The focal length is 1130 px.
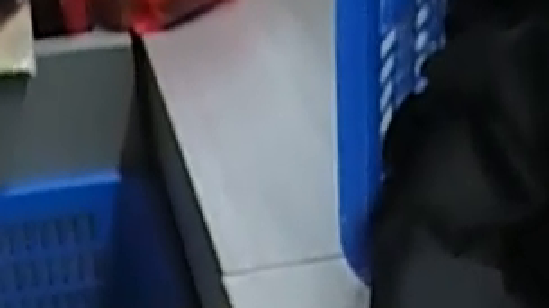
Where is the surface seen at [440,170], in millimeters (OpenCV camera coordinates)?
(88, 9, 613)

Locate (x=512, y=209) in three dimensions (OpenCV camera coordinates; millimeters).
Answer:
(124, 29, 601)

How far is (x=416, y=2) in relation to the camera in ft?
2.356

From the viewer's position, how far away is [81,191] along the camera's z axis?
106.2cm

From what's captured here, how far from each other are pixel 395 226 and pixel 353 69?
0.415ft

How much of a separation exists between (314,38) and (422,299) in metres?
0.454

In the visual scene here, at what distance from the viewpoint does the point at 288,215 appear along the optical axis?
2.578ft

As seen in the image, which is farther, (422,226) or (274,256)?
(274,256)

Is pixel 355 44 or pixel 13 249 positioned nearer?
pixel 355 44

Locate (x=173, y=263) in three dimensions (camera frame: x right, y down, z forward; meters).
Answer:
(-0.092, 0.100, 1.027)

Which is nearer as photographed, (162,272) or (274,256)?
(274,256)

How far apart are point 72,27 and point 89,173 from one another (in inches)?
5.37

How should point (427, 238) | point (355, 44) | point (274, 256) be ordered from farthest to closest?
point (274, 256), point (355, 44), point (427, 238)

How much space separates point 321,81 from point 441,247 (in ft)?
1.174

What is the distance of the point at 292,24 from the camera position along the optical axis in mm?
1040

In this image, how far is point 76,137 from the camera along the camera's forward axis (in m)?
1.026

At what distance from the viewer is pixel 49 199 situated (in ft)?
3.486

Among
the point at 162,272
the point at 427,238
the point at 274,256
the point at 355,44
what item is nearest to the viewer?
the point at 427,238

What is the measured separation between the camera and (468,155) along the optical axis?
61.0 cm

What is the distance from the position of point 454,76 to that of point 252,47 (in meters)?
0.392

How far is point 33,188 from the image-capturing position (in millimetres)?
1067

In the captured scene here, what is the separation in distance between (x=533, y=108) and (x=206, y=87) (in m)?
0.427

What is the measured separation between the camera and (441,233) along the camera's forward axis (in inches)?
24.05
